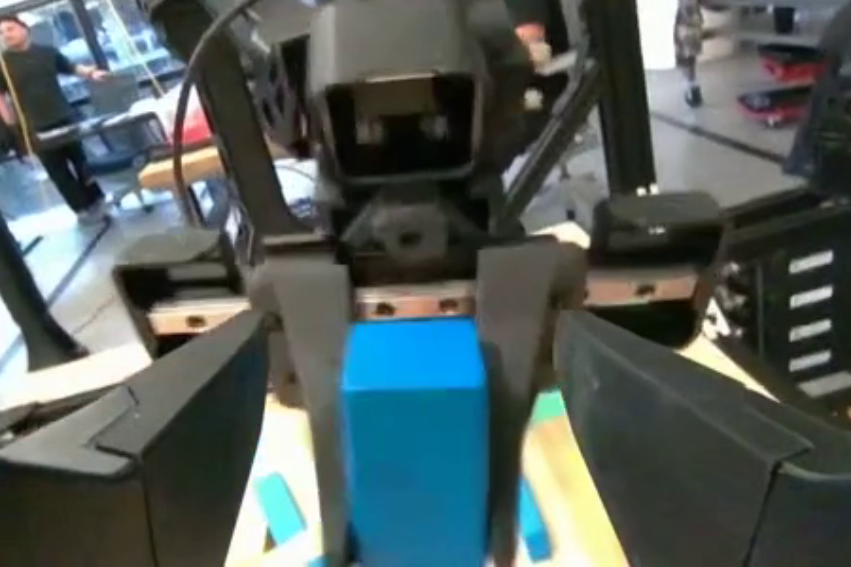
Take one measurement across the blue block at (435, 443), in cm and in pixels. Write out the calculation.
Physical span ≈ 2.9 cm
Opposite edges: (343, 443), (486, 443)
Apparent span = 486 − 343 = 143 px
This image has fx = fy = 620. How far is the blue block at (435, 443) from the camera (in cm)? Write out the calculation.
Depth = focal length × physical span / apparent span = 620 × 2.9 / 143 = 12.6 cm
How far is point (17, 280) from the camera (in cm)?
264.1
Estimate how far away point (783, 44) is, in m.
2.92
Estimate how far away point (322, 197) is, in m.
0.20
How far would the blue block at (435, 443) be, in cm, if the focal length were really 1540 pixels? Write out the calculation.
Depth = focal length × physical span / apparent span = 1540 × 2.9 / 143 = 31.2 cm
